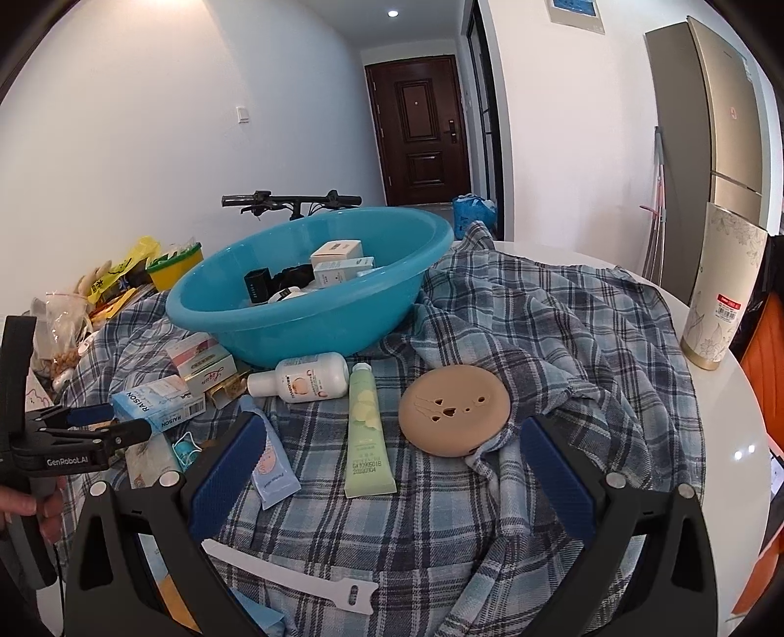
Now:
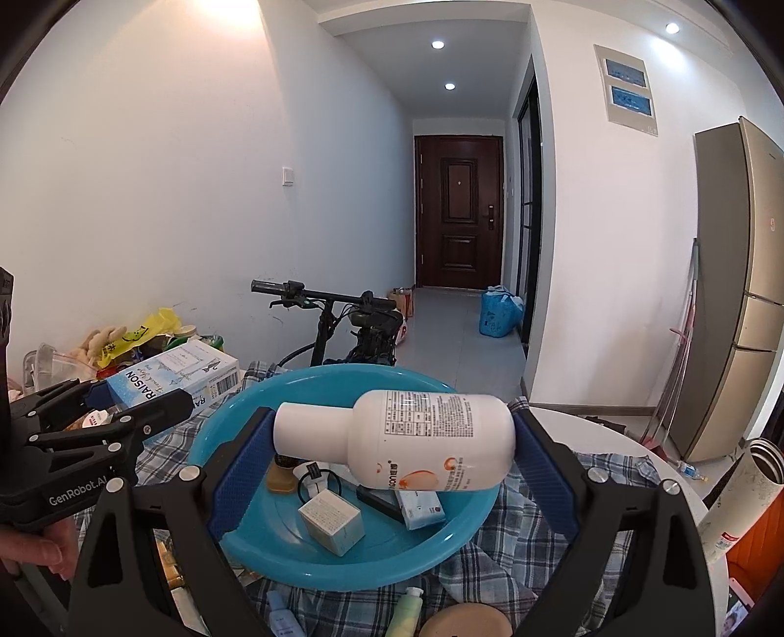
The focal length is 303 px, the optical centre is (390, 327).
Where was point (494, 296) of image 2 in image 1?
[465, 201]
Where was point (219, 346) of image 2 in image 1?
[197, 250]
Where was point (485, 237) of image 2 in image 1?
[450, 152]
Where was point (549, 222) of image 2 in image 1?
[503, 117]
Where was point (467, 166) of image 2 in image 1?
[422, 87]
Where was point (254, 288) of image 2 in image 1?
[224, 203]
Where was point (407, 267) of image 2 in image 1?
[376, 190]
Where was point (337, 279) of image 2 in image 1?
hidden
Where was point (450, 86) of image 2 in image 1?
[392, 13]
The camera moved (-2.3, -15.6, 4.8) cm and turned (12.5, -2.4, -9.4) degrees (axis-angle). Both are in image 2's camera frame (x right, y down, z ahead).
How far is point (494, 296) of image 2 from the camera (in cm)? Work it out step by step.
Same point in image 1: (465, 201)
Lens distortion: too large to triangulate
Depth by eye ≈ 257.7 cm
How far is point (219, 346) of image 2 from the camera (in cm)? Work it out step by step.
Same point in image 1: (197, 250)
Lens distortion: too large to triangulate
Depth by eye ≈ 57.1 cm
